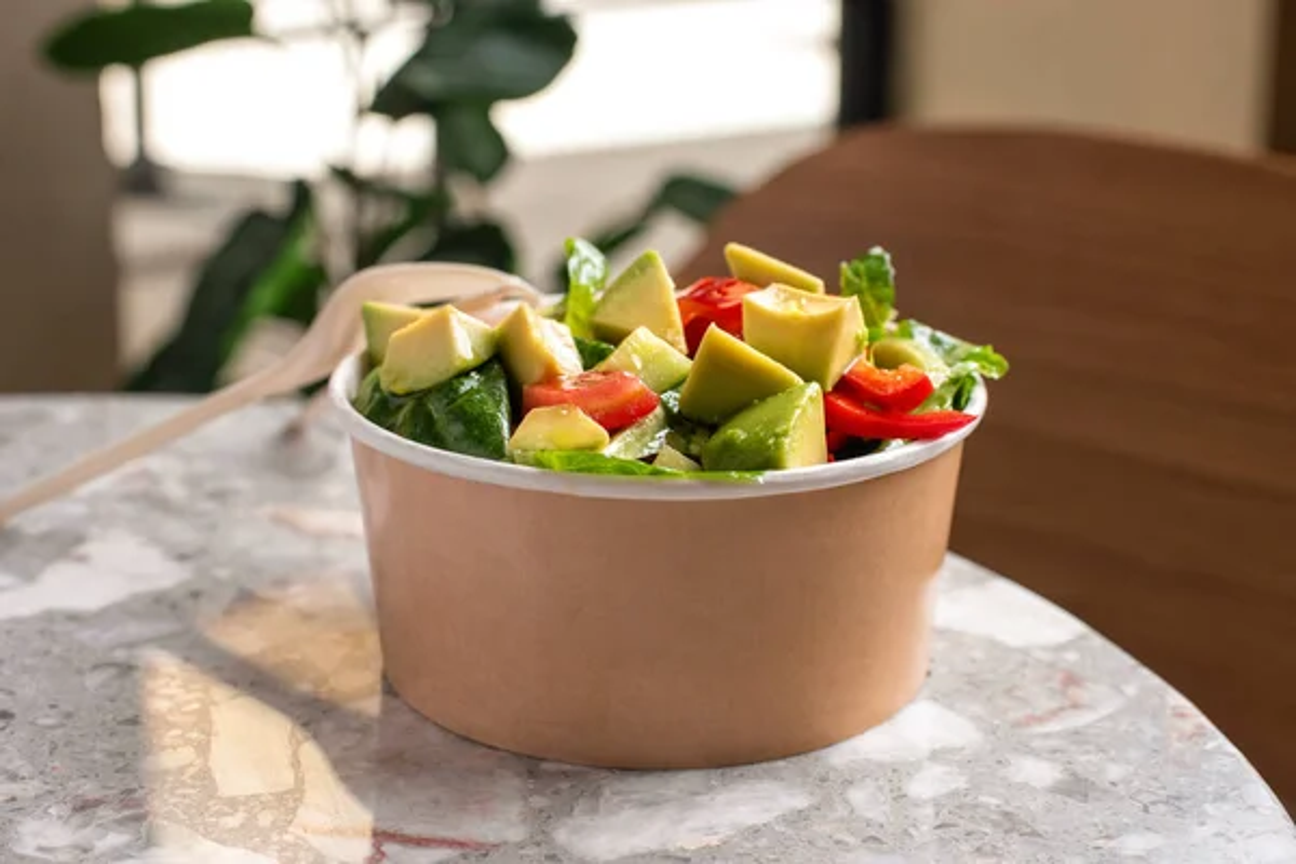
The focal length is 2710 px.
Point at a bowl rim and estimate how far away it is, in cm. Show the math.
Pixel: (614, 482)
Endpoints: (342, 424), (957, 443)
Span in pixels = sqrt((957 - 342)**2 + (443 - 424)**2) = 615 px
Actual span ~ 14.3 cm
Depth = focal length * actual span / span in pixels = 2710 * 14.3 / 615 = 63.0 cm
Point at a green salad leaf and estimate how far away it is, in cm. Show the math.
Pixel: (625, 467)
Endpoints: (528, 456), (759, 480)
Span in pixels = sqrt((759 - 528)**2 + (480 - 456)**2) = 232 px
Actual span ~ 5.3 cm
Depth = focal length * actual span / span in pixels = 2710 * 5.3 / 232 = 61.9 cm
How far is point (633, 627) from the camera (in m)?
0.640
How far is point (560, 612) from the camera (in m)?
0.642
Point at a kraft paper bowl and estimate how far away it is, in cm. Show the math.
Pixel: (655, 597)
Endpoints: (376, 590), (927, 610)
Span in pixels = sqrt((927 - 376)**2 + (610 - 590)**2) = 551 px
Actual span ~ 13.2 cm
Depth = focal length * actual span / span in pixels = 2710 * 13.2 / 551 = 64.9 cm
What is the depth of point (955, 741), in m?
0.679
